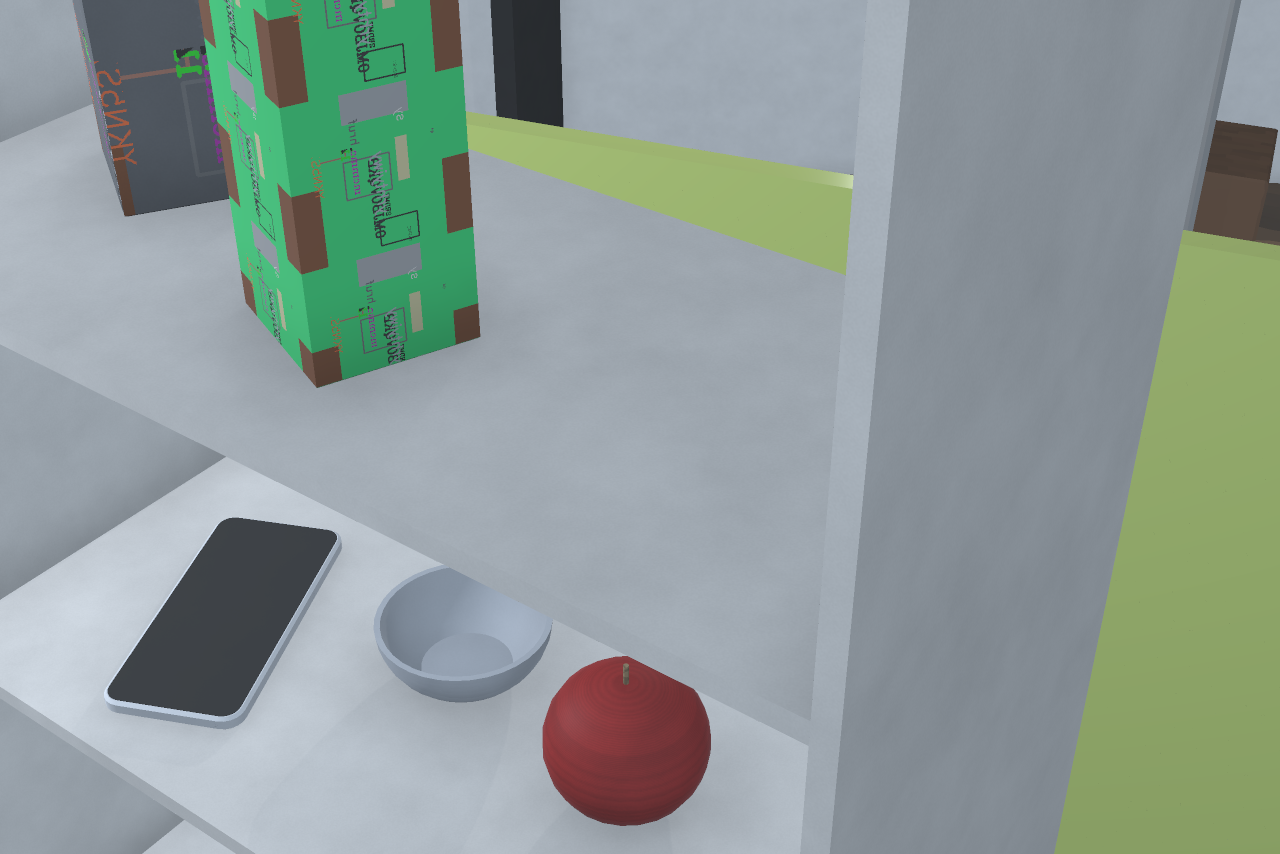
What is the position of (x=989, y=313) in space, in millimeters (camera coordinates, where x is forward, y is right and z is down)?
(452, 94, -31)

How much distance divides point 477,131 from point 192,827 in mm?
517

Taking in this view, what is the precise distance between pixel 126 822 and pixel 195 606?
23.4 cm

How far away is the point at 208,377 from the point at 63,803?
1.501ft

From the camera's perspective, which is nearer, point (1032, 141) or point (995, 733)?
point (1032, 141)

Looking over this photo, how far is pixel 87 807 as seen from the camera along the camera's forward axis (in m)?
0.990

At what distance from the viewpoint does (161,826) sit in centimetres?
105.2

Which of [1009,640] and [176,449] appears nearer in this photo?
[1009,640]

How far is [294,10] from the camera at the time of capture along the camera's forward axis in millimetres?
537

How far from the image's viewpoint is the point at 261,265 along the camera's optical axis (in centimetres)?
62.7

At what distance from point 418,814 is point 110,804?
33.2cm

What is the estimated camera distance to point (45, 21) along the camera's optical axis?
2.572 ft

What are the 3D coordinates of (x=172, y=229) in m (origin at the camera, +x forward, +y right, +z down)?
(0.716, -0.199, -0.084)

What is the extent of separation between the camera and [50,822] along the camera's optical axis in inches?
38.13

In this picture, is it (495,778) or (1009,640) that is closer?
(1009,640)

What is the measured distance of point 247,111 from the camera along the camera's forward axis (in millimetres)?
583

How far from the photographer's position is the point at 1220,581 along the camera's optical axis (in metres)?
1.190
